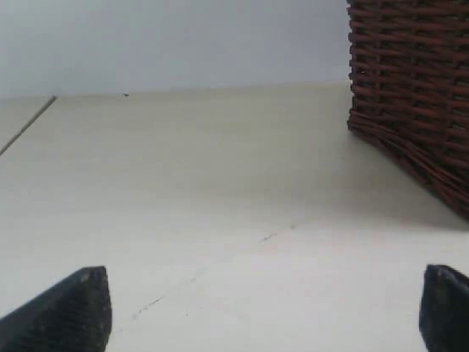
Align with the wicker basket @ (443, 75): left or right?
right
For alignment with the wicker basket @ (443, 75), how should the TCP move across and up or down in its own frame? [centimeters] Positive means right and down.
16.6, -3.0
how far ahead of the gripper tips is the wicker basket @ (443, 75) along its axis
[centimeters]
29.7
